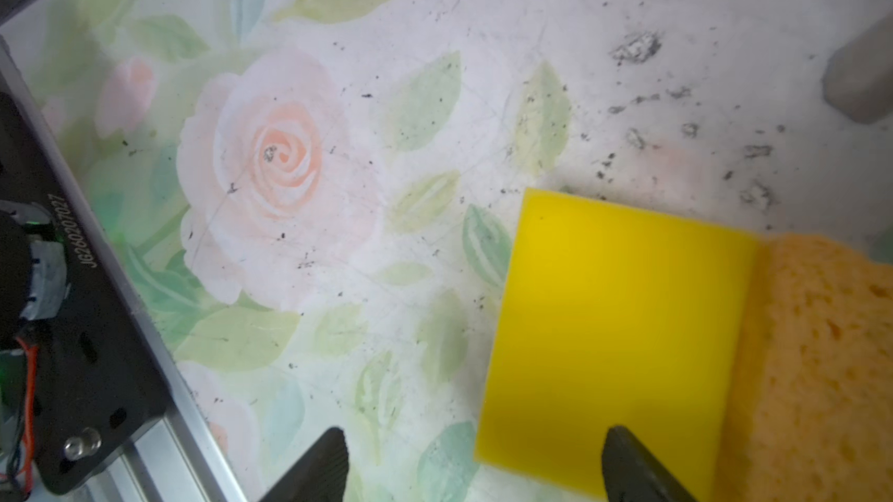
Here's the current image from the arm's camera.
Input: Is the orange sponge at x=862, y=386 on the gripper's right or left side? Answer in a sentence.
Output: To grasp the orange sponge at x=862, y=386, the jaws have to slide right.
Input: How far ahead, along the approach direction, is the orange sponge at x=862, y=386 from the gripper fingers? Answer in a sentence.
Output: Moving straight along its axis, the tool tip reaches the level of the orange sponge at x=862, y=386 after 0.5 cm.
